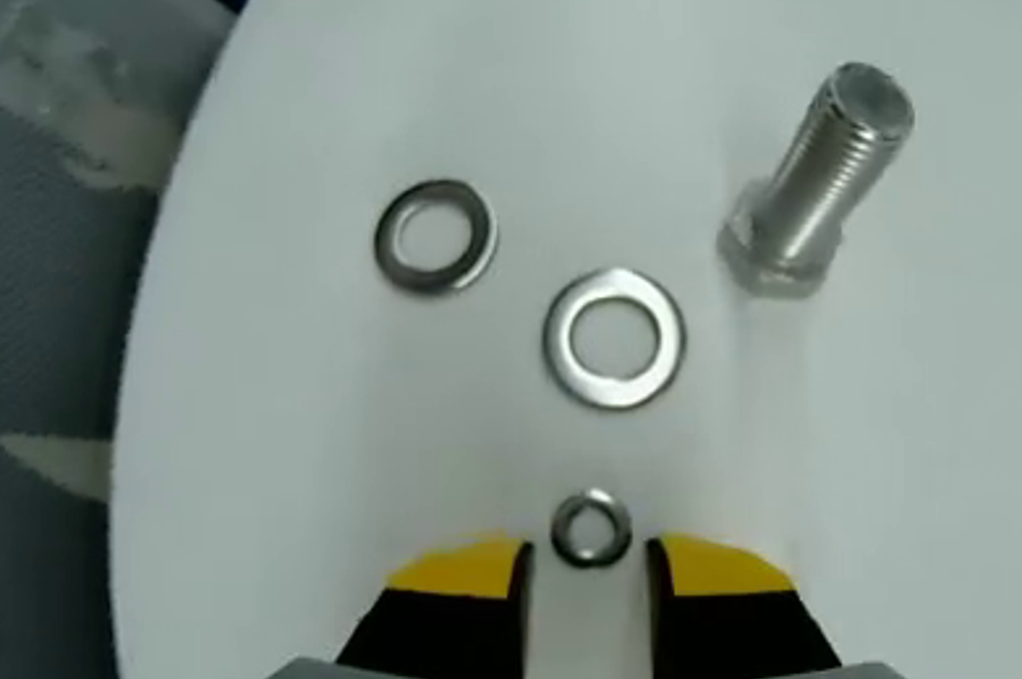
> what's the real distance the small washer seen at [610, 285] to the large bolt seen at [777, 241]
4.4 cm.
